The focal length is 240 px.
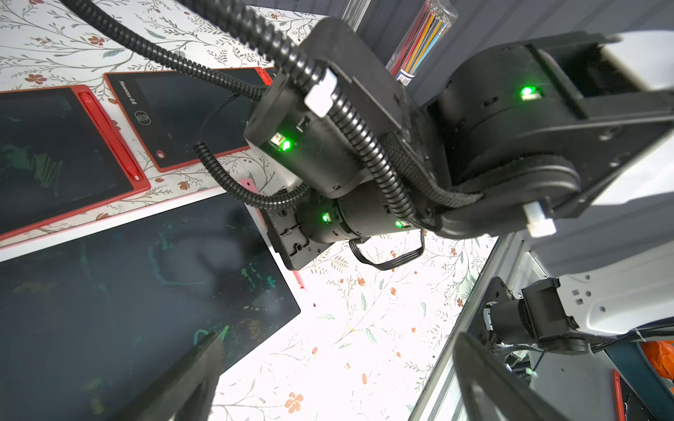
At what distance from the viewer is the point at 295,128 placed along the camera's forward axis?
0.100m

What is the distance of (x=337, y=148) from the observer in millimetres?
109

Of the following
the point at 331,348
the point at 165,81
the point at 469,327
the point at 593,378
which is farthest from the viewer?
the point at 593,378

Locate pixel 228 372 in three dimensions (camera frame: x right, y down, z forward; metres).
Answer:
(-0.103, 0.144, 0.223)

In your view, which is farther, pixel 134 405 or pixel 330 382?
pixel 330 382

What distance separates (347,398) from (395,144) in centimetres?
27.5

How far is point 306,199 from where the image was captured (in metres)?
0.196

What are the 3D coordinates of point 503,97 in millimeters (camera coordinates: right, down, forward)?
(68, -43, 95)

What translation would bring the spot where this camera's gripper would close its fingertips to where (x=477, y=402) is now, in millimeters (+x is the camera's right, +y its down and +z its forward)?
(48, 12, -14)

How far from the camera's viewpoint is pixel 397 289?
358 mm

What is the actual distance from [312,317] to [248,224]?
13.1 centimetres

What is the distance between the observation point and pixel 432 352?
34.0cm

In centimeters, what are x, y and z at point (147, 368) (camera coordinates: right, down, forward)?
(-15.8, 12.4, 19.7)

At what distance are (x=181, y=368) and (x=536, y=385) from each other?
0.569m

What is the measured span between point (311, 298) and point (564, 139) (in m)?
0.267

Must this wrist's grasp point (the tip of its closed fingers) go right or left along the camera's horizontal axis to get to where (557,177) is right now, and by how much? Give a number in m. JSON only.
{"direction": "right", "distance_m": 0.078}

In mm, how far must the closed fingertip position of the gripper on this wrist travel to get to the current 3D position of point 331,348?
208

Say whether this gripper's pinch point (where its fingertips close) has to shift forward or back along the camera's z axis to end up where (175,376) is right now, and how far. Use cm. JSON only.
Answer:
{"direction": "back", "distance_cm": 2.5}

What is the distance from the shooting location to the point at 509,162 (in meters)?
0.091

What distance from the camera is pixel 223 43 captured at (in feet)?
1.336

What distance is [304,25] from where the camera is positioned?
56.3 centimetres

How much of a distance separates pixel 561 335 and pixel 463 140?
36.0 centimetres

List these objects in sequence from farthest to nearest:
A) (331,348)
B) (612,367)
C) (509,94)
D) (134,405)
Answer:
(612,367) → (331,348) → (509,94) → (134,405)

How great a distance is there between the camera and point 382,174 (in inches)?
4.04

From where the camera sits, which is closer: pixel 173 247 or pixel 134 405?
pixel 134 405

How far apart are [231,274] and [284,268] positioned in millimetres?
60

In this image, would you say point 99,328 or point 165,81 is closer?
point 99,328
